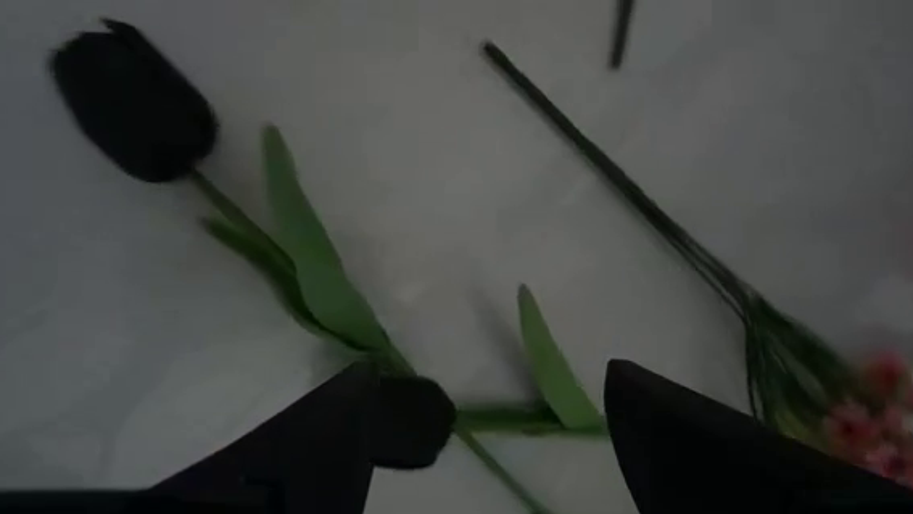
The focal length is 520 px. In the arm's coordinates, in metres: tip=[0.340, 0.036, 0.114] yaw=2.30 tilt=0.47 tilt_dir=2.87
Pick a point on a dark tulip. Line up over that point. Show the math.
Dark tulip: at (145, 118)
Going straight down, the gripper lands at: (377, 322)
Gap right in the picture ≈ -0.072 m
Gap up in the picture ≈ 0.067 m
Picture right, in the arm's axes = (cos(yaw), sin(yaw)) = (cos(2.30), sin(2.30)) = (-0.666, 0.746)
Picture up, in the arm's axes = (-sin(yaw), cos(yaw)) = (-0.746, -0.666)
Move = gap right * picture right + gap up * picture up = -0.072 * (-0.666, 0.746) + 0.067 * (-0.746, -0.666) = (-0.002, -0.098) m
Goal = tip + move = (0.340, 0.036) + (-0.002, -0.098) = (0.338, -0.062) m
Distance to move = sqrt((-0.002)^2 + (-0.098)^2) = 0.098 m
Lined up already (within 0.02 m)? 0.098 >= 0.02, so no
